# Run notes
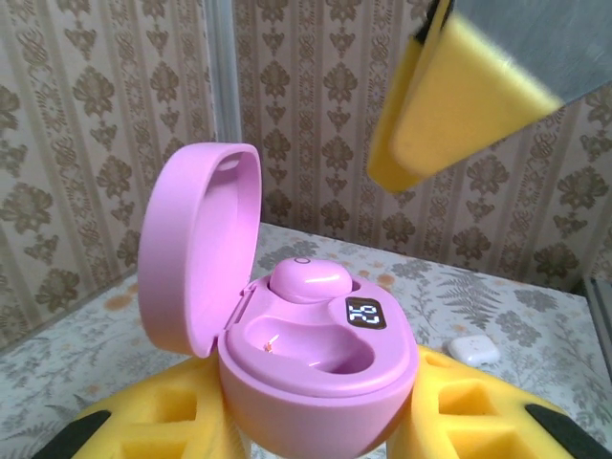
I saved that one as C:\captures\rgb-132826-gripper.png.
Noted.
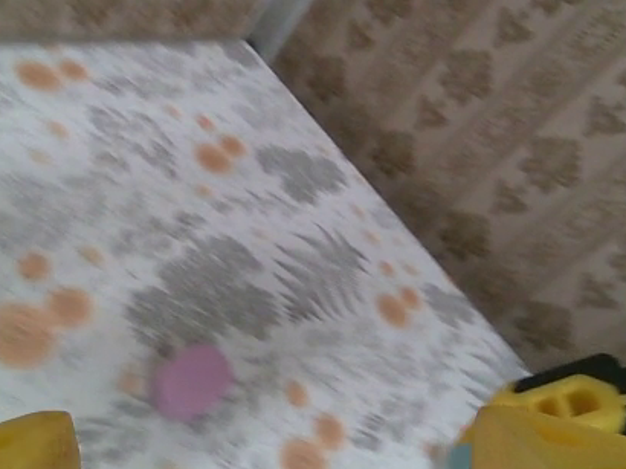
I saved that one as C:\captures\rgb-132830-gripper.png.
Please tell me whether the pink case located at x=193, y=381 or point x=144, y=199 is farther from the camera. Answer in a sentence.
Of the two, the pink case located at x=193, y=381 and point x=144, y=199, the farther is point x=144, y=199.
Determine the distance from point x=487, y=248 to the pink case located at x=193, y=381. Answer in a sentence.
Measured in 3D, the distance from point x=487, y=248 to the pink case located at x=193, y=381 is 47.0 cm.
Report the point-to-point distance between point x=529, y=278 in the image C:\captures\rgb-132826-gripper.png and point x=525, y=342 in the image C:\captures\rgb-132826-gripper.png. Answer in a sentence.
The straight-line distance between point x=529, y=278 in the image C:\captures\rgb-132826-gripper.png and point x=525, y=342 in the image C:\captures\rgb-132826-gripper.png is 22.0 cm.
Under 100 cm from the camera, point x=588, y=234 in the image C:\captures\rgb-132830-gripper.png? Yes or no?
yes
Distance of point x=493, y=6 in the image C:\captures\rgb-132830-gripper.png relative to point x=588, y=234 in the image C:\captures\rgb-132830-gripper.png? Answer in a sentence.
The distance of point x=588, y=234 in the image C:\captures\rgb-132830-gripper.png from point x=493, y=6 in the image C:\captures\rgb-132830-gripper.png is about 27.6 cm.
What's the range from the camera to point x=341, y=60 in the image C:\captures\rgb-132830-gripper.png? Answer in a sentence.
The camera sees point x=341, y=60 in the image C:\captures\rgb-132830-gripper.png at a depth of 80.8 cm.
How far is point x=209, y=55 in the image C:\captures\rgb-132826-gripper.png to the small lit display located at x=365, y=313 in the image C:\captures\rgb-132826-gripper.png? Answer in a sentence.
Measured in 3D, the distance from point x=209, y=55 in the image C:\captures\rgb-132826-gripper.png to the small lit display located at x=365, y=313 in the image C:\captures\rgb-132826-gripper.png is 79.8 cm.
